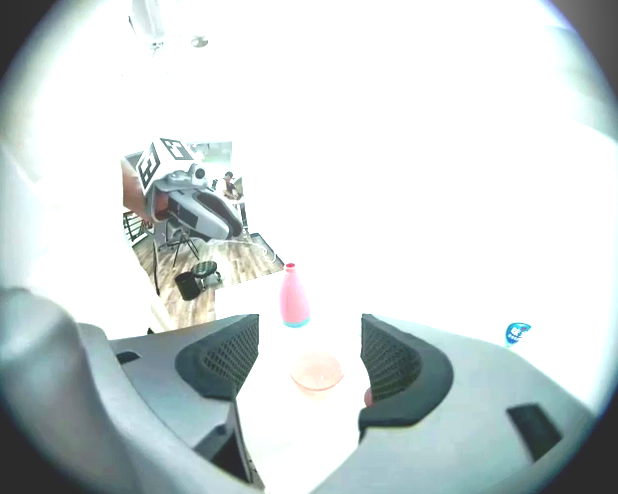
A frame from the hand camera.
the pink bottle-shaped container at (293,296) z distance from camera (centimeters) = 31
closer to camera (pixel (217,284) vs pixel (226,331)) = pixel (226,331)
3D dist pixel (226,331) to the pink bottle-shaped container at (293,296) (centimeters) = 25
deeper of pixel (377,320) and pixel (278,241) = pixel (278,241)
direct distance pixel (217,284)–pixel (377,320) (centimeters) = 209
